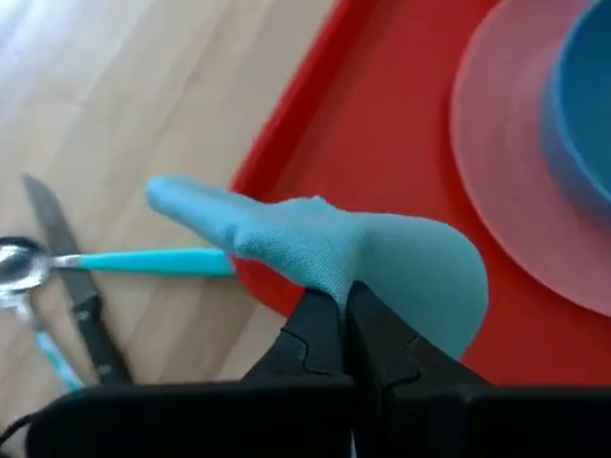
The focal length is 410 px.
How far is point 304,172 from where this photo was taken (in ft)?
0.971

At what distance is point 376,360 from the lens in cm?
6.7

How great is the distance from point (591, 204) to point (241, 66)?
0.833 ft

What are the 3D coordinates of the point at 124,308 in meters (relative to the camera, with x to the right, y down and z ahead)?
(-0.129, 0.057, 0.292)

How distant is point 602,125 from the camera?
276mm

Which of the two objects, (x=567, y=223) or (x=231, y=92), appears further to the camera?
(x=231, y=92)

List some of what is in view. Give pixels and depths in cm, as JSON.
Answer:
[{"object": "teal cloth", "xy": [331, 248], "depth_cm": 10.4}, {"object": "spoon", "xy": [1, 260], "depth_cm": 29.2}, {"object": "knife", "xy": [77, 299], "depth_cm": 28.9}]

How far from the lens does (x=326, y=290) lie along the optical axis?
0.098m

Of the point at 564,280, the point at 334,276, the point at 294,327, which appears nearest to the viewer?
the point at 294,327

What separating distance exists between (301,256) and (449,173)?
217 millimetres

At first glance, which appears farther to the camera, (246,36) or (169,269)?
(246,36)

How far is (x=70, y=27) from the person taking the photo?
1.085ft

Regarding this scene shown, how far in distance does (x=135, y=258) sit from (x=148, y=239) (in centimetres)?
1.9

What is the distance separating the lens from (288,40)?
1.039 ft

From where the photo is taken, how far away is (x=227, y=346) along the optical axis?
11.15 inches

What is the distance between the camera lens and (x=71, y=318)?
291 millimetres

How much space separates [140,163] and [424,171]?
0.208 metres

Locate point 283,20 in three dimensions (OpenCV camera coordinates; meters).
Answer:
(-0.017, -0.161, 0.320)
